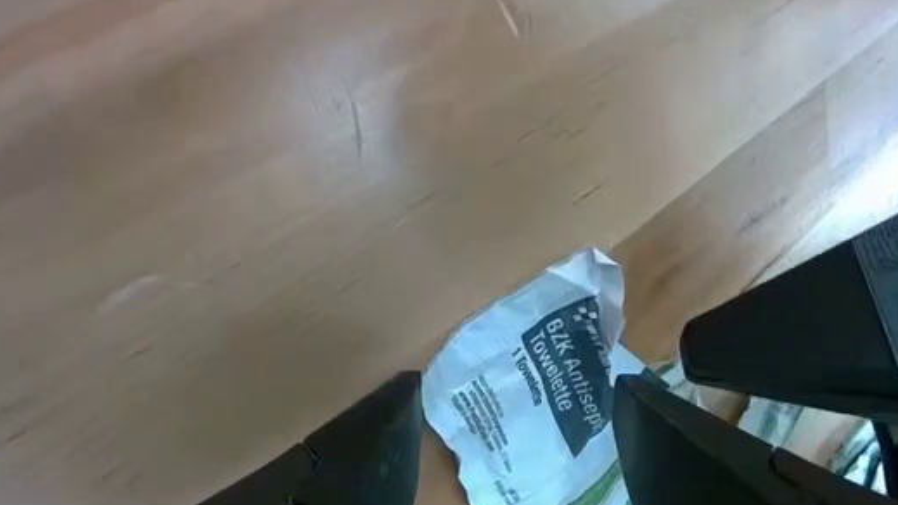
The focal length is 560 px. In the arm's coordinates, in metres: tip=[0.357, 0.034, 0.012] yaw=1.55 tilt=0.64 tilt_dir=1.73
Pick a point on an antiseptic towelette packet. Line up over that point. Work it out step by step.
Antiseptic towelette packet: pixel (526, 388)
Going straight down, the gripper lands at: (505, 399)
Gap right in the picture ≈ 0.006 m
Gap up in the picture ≈ 0.001 m
Picture right, in the arm's axes = (cos(yaw), sin(yaw)) = (cos(1.55), sin(1.55)) = (0.021, 1.000)
Picture up, in the arm's axes = (-sin(yaw), cos(yaw)) = (-1.000, 0.021)
Move = gap right × picture right + gap up × picture up = 0.006 × (0.021, 1.000) + 0.001 × (-1.000, 0.021) = (-0.001, 0.006) m
New position = tip + move = (0.357, 0.034) + (-0.001, 0.006) = (0.356, 0.040) m
Length of the move = √((-0.001)² + 0.006²) = 0.006 m
Lined up to begin with (within 0.02 m)? 0.006 < 0.02, so yes
